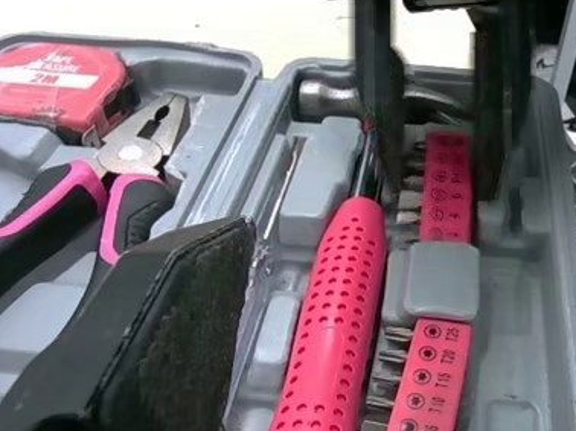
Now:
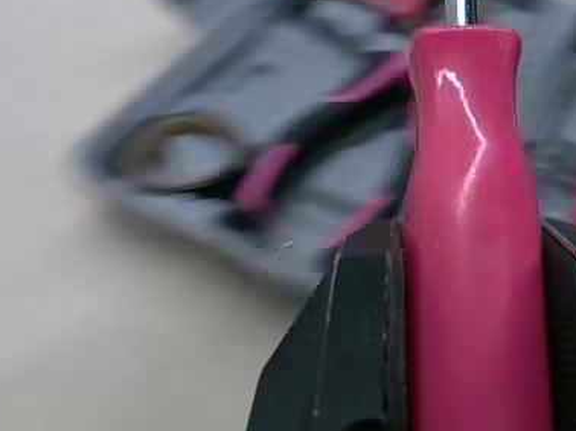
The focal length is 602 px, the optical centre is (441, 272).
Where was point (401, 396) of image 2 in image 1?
on the gripper
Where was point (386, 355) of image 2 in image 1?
on the gripper
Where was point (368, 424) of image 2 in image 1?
on the gripper
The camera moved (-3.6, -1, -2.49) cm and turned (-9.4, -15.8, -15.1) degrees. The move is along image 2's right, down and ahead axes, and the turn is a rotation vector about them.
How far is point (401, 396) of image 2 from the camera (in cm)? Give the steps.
Same point in image 1: it moves with the camera, so can't triangulate
Depth by eye ≈ 6.5 cm
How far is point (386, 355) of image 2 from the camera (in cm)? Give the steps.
Same point in image 1: it moves with the camera, so can't triangulate
Depth by eye ≈ 6.3 cm
